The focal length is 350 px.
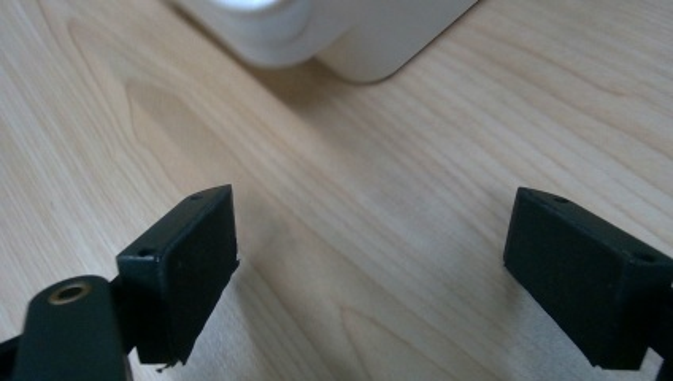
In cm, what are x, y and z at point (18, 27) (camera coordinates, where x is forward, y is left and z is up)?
(16.6, 15.3, 7.8)

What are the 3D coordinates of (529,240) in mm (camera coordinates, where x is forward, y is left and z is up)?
(81, -45, -12)

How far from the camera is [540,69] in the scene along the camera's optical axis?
137 millimetres

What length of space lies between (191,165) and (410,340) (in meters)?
0.09

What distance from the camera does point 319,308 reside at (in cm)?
9.9

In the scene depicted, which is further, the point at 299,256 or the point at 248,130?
the point at 248,130

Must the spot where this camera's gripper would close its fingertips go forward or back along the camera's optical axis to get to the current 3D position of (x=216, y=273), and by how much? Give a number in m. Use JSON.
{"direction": "back", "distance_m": 0.032}

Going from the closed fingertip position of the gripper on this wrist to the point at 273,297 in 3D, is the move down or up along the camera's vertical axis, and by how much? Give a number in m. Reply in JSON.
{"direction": "down", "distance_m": 0.025}

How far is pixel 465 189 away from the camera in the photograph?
0.375 ft

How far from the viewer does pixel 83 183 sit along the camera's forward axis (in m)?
0.12

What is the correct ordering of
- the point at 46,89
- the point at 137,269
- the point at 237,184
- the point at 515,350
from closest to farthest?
the point at 137,269 < the point at 515,350 < the point at 237,184 < the point at 46,89

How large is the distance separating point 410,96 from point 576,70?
67 mm

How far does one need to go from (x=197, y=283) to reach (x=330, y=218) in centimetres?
5.0

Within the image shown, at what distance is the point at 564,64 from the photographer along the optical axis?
0.14 metres

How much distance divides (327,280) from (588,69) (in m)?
0.13

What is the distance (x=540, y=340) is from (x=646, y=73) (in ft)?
0.38

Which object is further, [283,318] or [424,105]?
[424,105]

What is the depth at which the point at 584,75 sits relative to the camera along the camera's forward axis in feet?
0.44

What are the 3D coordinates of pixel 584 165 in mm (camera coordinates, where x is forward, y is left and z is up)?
(116, -84, 8)

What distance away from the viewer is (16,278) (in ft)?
0.35

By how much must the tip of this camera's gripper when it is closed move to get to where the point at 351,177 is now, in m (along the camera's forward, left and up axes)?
(0.006, 0.003, 0.011)

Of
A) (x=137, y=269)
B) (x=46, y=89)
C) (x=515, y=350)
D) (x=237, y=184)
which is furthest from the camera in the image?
(x=46, y=89)

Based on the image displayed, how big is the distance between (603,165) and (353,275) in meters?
0.09

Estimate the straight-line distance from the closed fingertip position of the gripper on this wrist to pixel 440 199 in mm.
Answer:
26

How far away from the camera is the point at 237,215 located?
114 mm

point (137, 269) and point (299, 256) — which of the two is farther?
point (299, 256)

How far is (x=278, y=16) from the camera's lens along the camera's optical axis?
0.253 feet
